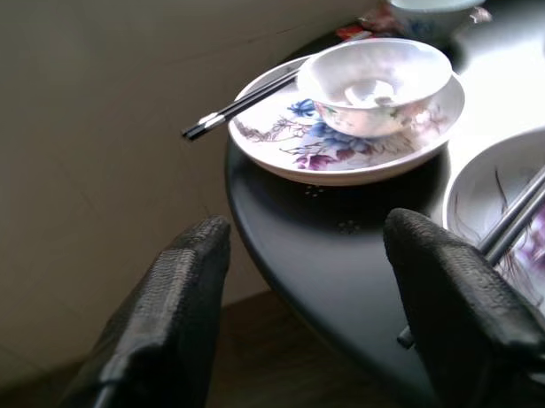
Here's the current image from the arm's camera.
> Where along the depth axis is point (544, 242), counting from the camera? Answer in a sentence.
The camera is 23.1 centimetres from point (544, 242).
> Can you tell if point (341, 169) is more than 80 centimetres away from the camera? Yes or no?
no
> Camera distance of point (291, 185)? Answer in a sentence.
It's 32.1 centimetres away.
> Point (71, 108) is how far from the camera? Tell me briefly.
Roughly 53.9 centimetres.
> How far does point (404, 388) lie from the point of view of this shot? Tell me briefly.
Depth: 19.2 centimetres.
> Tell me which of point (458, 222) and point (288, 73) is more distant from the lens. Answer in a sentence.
It's point (288, 73).
